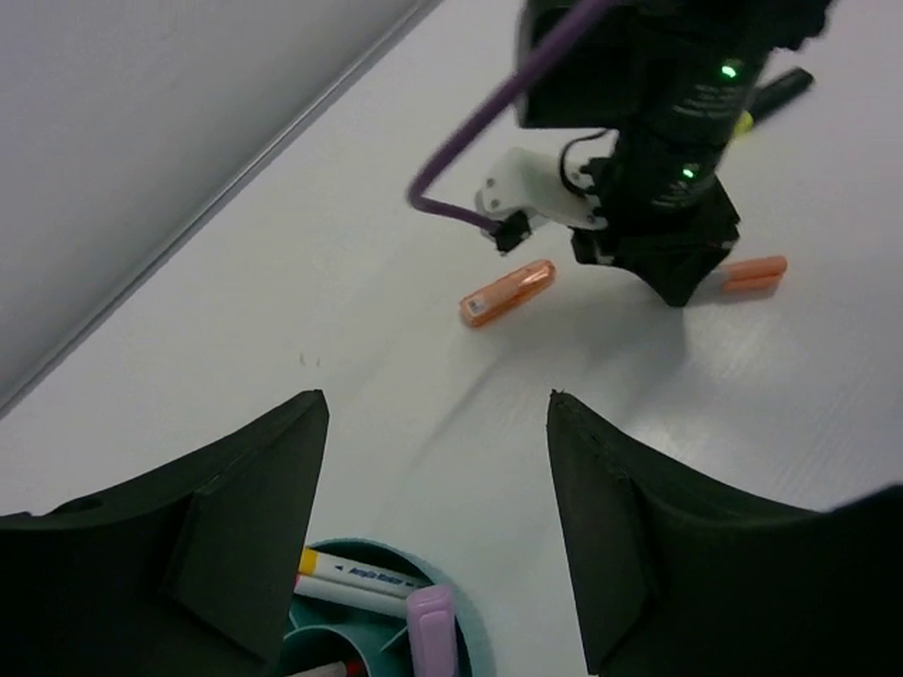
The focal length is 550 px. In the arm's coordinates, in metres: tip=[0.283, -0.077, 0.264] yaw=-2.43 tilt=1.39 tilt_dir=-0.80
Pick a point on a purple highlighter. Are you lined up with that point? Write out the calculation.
Purple highlighter: at (431, 631)
Going straight down, the gripper lands at: (564, 547)
Gap right in the picture ~ -0.054 m
Gap up in the picture ~ -0.051 m
Picture right, in the arm's axes = (cos(yaw), sin(yaw)) = (cos(-2.43), sin(-2.43)) = (-0.757, -0.653)
Picture up, in the arm's axes = (-sin(yaw), cos(yaw)) = (0.653, -0.757)
Move = gap right * picture right + gap up * picture up = -0.054 * (-0.757, -0.653) + (-0.051) * (0.653, -0.757) = (0.008, 0.074) m
Goal = tip + move = (0.283, -0.077) + (0.008, 0.074) = (0.291, -0.003) m
Length of the move = sqrt(0.008**2 + 0.074**2) = 0.074 m
Lined up (within 0.02 m)? 0.074 >= 0.02, so no
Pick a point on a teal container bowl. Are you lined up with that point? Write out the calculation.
Teal container bowl: at (325, 633)
Going straight down, the gripper lands at: (564, 547)
Gap right in the picture ~ -0.113 m
Gap up in the picture ~ -0.051 m
Picture right, in the arm's axes = (cos(yaw), sin(yaw)) = (cos(-2.43), sin(-2.43)) = (-0.757, -0.653)
Picture up, in the arm's axes = (-sin(yaw), cos(yaw)) = (0.653, -0.757)
Move = gap right * picture right + gap up * picture up = -0.113 * (-0.757, -0.653) + (-0.051) * (0.653, -0.757) = (0.052, 0.112) m
Goal = tip + move = (0.283, -0.077) + (0.052, 0.112) = (0.335, 0.035) m
Length of the move = sqrt(0.052**2 + 0.112**2) = 0.123 m
Lined up (within 0.02 m)? 0.123 >= 0.02, so no
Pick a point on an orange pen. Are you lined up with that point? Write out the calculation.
Orange pen: at (510, 292)
Going straight down, the gripper lands at: (564, 547)
Gap right in the picture ~ -0.022 m
Gap up in the picture ~ 0.196 m
Picture right, in the arm's axes = (cos(yaw), sin(yaw)) = (cos(-2.43), sin(-2.43)) = (-0.757, -0.653)
Picture up, in the arm's axes = (-sin(yaw), cos(yaw)) = (0.653, -0.757)
Move = gap right * picture right + gap up * picture up = -0.022 * (-0.757, -0.653) + 0.196 * (0.653, -0.757) = (0.145, -0.134) m
Goal = tip + move = (0.283, -0.077) + (0.145, -0.134) = (0.428, -0.211) m
Length of the move = sqrt(0.145**2 + (-0.134)**2) = 0.197 m
Lined up (within 0.02 m)? 0.197 >= 0.02, so no
